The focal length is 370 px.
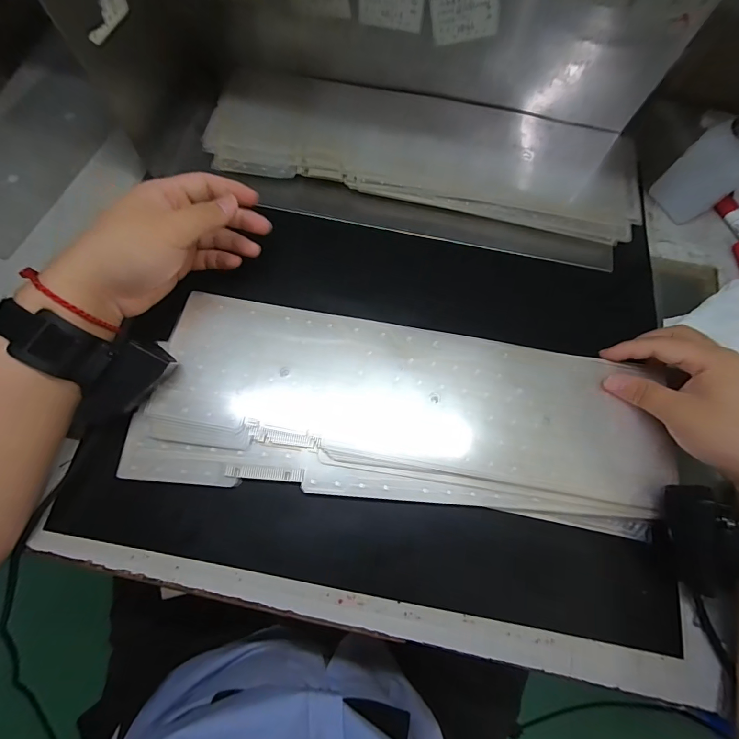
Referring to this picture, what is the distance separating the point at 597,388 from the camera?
0.32 m

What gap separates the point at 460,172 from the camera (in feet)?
1.29

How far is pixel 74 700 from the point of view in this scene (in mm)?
543

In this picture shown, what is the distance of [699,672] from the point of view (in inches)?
10.66

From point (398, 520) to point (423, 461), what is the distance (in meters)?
0.05

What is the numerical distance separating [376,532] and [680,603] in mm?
239

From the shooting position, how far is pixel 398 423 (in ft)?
0.98

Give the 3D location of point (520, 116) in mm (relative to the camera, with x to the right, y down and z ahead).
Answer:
(168, -282, 417)

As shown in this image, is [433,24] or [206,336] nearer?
[206,336]

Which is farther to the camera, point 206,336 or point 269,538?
point 206,336

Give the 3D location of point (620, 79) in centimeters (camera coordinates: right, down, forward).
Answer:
(24.2, -28.0, 36.2)

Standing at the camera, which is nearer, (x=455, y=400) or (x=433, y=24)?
(x=455, y=400)

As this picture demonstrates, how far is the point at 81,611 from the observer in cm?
56.2

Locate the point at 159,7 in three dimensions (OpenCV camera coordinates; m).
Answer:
(-0.196, -0.338, 0.350)

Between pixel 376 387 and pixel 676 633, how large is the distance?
290 millimetres

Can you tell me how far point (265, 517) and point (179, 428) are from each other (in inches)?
3.83

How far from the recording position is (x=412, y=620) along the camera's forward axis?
271mm

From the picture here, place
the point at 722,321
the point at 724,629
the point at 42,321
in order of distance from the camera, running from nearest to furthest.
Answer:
the point at 42,321
the point at 724,629
the point at 722,321

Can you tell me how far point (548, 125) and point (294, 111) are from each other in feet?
0.92

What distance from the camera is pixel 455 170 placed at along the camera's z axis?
1.291ft

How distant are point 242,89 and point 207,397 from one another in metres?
0.36

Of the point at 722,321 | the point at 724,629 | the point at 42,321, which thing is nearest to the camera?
the point at 42,321

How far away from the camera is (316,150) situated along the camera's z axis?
38.7cm
